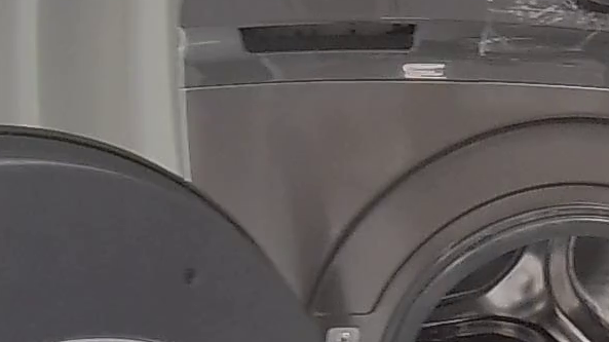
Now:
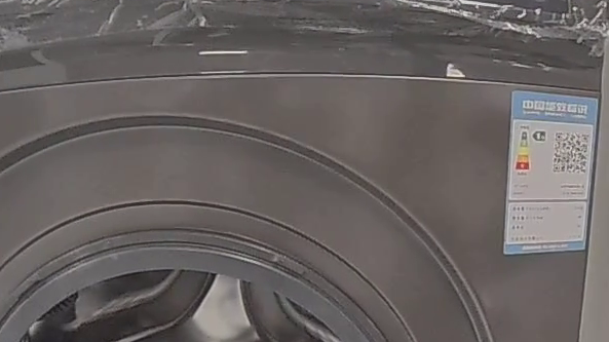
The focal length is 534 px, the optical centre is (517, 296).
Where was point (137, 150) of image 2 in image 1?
[587, 142]
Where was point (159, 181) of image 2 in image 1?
[599, 168]
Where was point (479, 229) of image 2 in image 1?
out of view
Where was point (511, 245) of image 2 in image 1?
out of view
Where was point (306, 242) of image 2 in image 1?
out of view
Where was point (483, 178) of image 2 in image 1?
out of view
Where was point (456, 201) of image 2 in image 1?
out of view
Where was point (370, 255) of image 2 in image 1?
out of view
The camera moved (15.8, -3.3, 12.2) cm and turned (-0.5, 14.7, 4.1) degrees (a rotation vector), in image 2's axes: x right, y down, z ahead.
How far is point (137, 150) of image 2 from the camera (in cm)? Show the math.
Same point in image 1: (587, 142)
Lens distortion: too large to triangulate
Depth by eye ~ 25.4 cm
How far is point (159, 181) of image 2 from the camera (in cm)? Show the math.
Same point in image 1: (599, 168)
Lens distortion: too large to triangulate
Depth by eye ~ 26.7 cm
